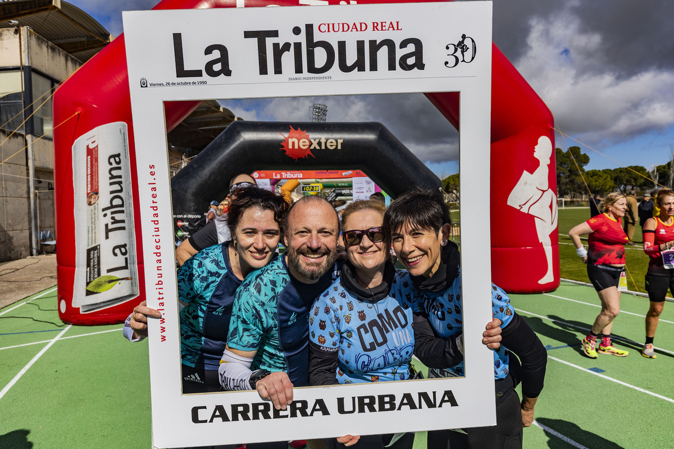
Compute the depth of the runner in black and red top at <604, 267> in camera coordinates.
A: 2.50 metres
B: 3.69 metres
B: 3.69 metres
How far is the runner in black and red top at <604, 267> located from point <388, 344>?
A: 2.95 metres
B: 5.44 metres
A: 2.95 metres
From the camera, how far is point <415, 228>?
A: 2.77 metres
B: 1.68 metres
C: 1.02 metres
B: 1.68 metres
